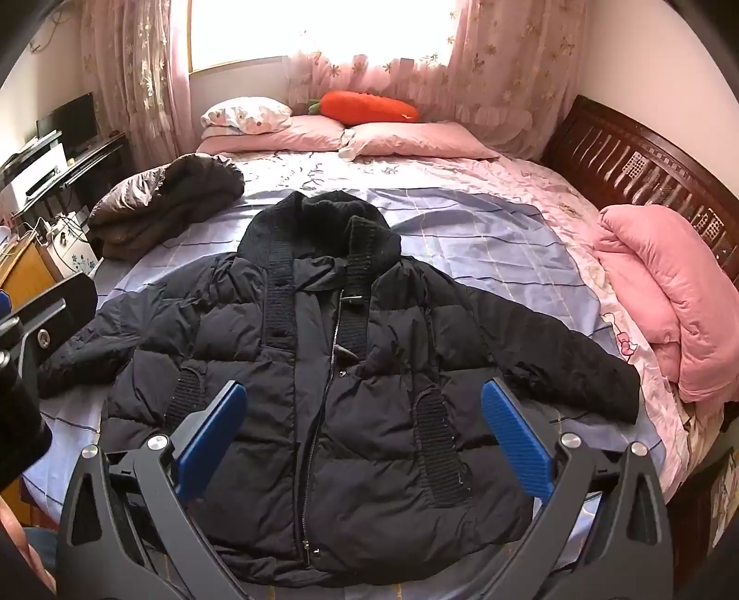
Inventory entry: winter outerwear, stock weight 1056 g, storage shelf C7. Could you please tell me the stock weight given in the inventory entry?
The stock weight given in the entry is 1056 g.

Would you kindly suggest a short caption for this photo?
Robot gripper over a jacket on a bed

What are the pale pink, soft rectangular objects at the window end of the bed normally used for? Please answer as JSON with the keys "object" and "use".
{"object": "pillows", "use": "supporting the head while sleeping or resting"}

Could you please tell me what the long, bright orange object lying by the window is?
It appears to be a plush cushion shaped like a carrot.

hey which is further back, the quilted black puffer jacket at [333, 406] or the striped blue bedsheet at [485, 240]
the striped blue bedsheet

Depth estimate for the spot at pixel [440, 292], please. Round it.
~51 cm

